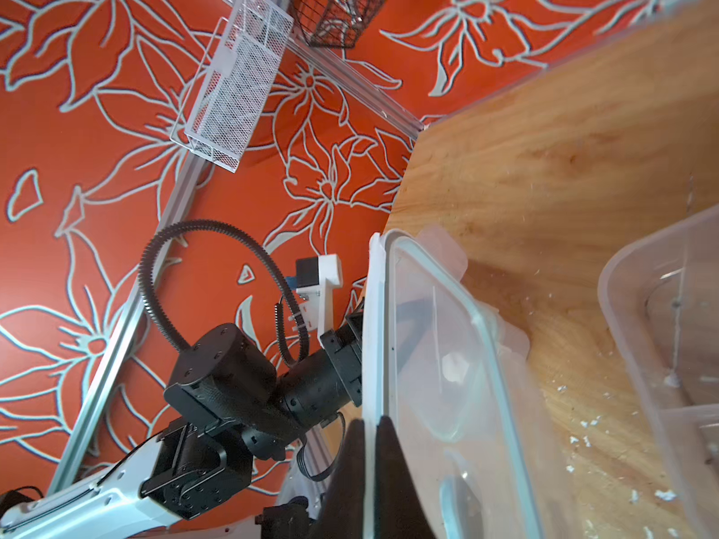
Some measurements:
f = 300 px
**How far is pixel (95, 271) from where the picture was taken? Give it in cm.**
Roughly 56.7 centimetres from the viewpoint.

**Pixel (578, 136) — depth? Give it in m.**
The depth is 0.368 metres.

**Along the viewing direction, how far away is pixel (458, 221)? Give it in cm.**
51.6 centimetres from the camera.

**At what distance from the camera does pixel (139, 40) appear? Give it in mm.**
Pixel (139, 40) sits about 557 millimetres away.

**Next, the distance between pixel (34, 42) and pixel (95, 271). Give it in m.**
Roughly 0.358 metres in a straight line.

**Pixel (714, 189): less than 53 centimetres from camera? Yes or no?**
yes

